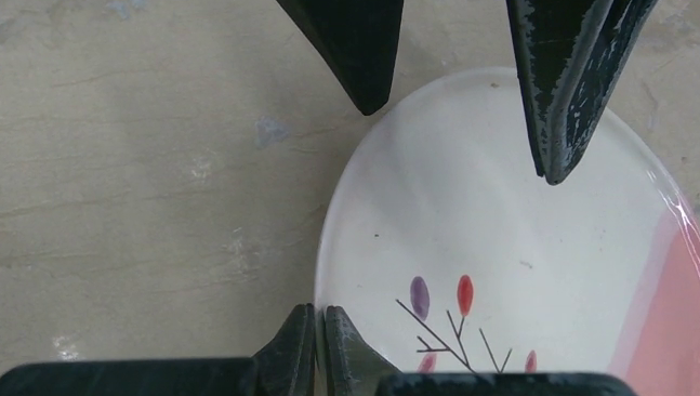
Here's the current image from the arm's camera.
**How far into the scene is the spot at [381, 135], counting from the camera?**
7.1 inches.

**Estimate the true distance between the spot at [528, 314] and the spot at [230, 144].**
6.0 inches.

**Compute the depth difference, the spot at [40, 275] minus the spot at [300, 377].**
4.3 inches.

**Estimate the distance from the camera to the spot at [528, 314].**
7.5 inches.

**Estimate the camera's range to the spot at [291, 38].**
9.9 inches.

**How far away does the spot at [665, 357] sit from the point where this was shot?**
8.2 inches.

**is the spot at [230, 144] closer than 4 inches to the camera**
No.

